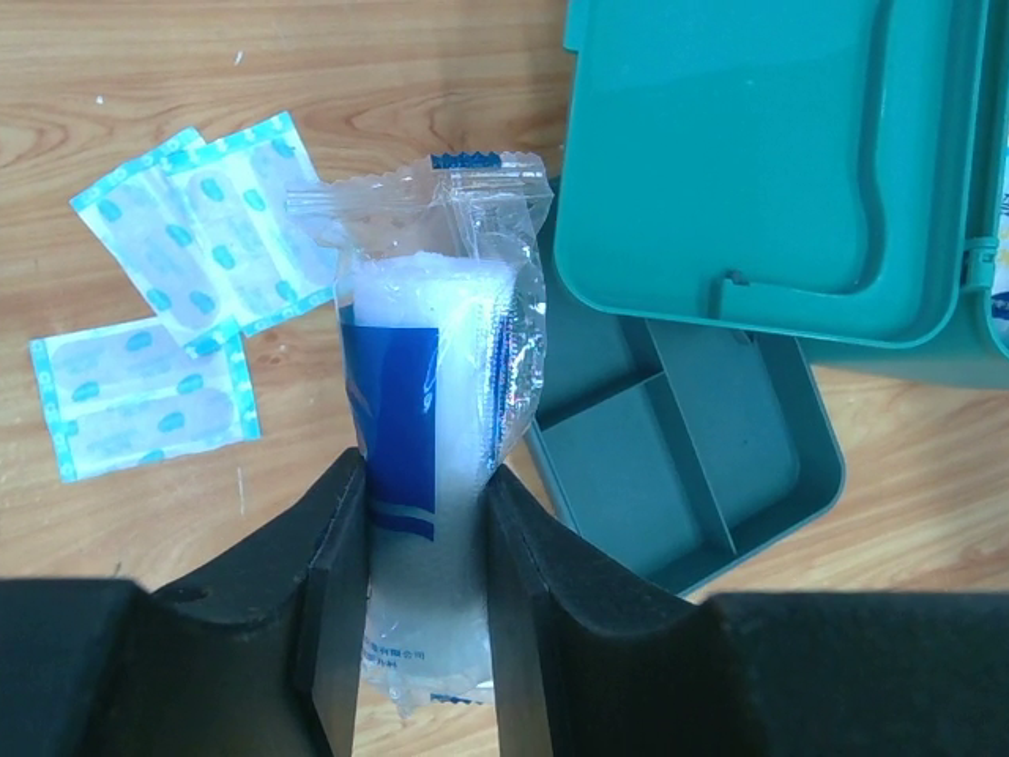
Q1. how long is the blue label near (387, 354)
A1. A ruler laid along the blue label near (387, 354) would read about 0.037 m.

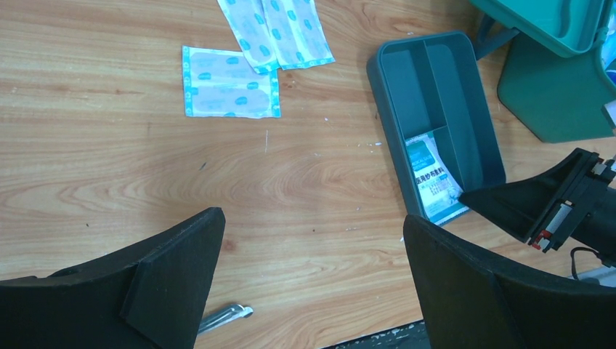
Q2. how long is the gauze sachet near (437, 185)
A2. A ruler laid along the gauze sachet near (437, 185) would read about 0.105 m.

